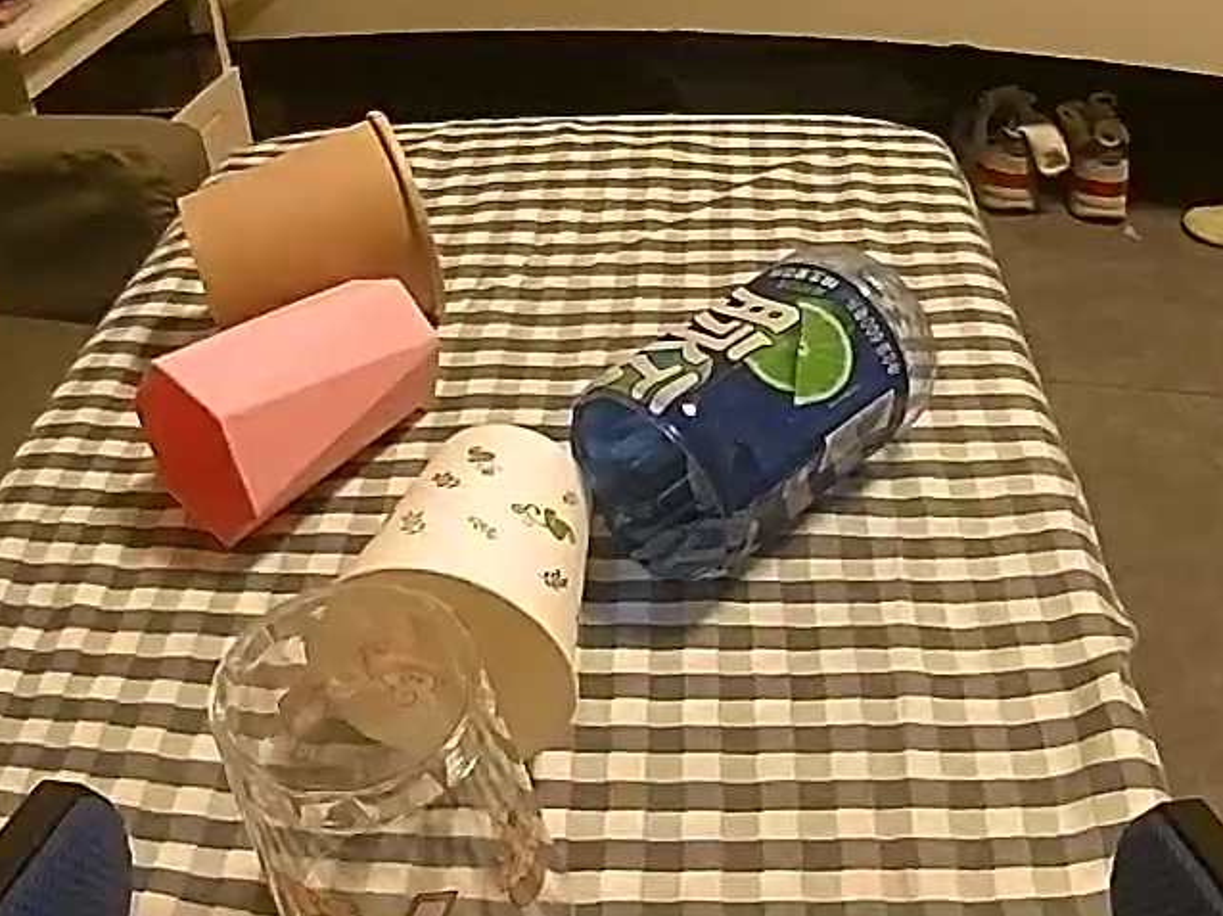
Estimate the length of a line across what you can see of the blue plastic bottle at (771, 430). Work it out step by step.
Physical size ~ 6.7 cm
Edges: (685, 322), (822, 494)
Apparent size = sqrt((822 - 685)**2 + (494 - 322)**2) = 220 px
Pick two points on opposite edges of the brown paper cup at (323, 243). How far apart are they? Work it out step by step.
Physical size ~ 8.7 cm
Edges: (203, 284), (423, 210)
Apparent size = sqrt((423 - 203)**2 + (284 - 210)**2) = 232 px
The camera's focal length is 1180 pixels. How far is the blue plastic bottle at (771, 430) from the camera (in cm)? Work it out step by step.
Distance = focal length * physical size / apparent size = 1180 * 6.7 / 220 = 35.9 cm
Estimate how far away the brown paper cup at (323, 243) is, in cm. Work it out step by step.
Distance = focal length * physical size / apparent size = 1180 * 8.7 / 232 = 44.2 cm
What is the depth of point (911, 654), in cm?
33.8
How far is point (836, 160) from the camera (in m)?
0.579
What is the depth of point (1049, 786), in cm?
29.9
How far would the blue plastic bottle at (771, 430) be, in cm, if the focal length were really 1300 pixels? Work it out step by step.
Distance = focal length * physical size / apparent size = 1300 * 6.7 / 220 = 39.6 cm
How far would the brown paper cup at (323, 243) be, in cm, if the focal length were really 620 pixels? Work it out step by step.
Distance = focal length * physical size / apparent size = 620 * 8.7 / 232 = 23.2 cm
